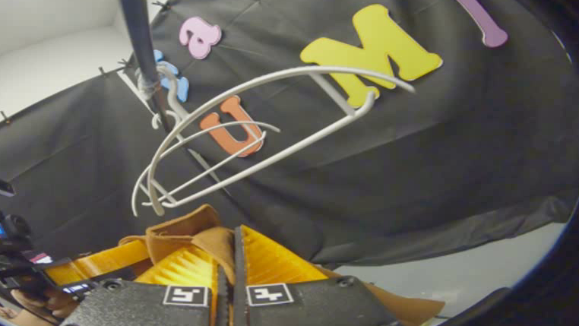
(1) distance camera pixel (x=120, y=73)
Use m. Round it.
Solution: ~0.76 m
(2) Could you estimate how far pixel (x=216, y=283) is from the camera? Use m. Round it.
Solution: ~0.08 m
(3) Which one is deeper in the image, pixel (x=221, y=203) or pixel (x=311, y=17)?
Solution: pixel (x=221, y=203)
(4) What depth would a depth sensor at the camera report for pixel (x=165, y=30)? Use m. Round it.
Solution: ~0.69 m
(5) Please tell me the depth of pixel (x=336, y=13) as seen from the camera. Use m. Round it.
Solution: ~0.53 m
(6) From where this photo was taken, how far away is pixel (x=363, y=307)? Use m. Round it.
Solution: ~0.06 m
